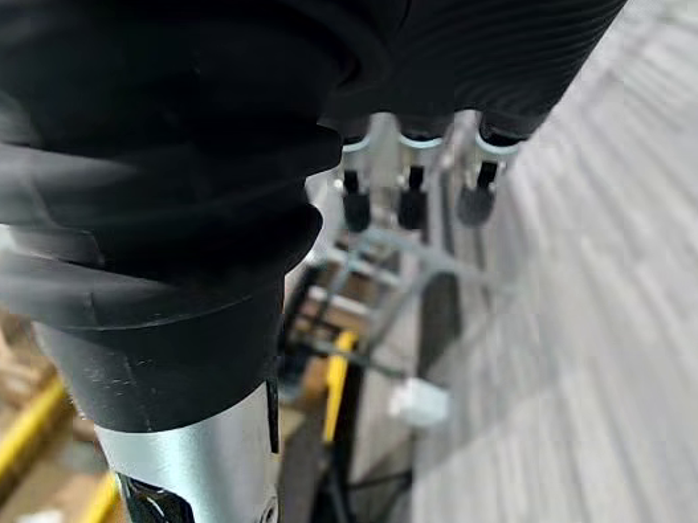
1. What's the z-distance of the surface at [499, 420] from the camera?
107.2 cm
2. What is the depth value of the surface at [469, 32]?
6.6 cm
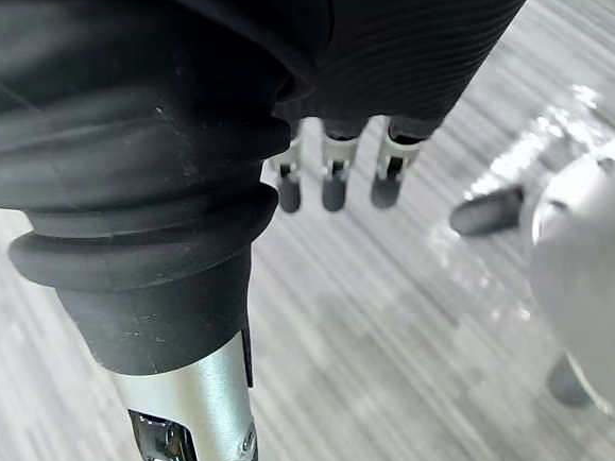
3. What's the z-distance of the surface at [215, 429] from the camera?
8.2 cm
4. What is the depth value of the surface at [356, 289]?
62.8 cm
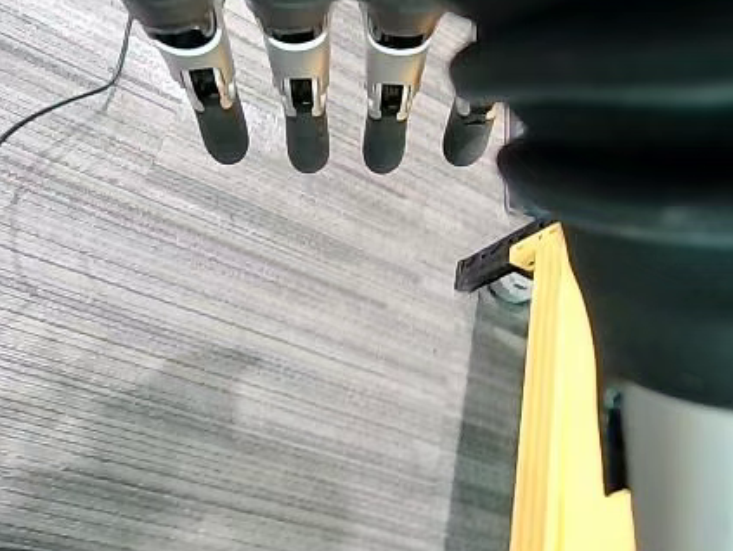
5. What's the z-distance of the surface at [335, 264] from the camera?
70.3 cm
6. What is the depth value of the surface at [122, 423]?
54.2 cm
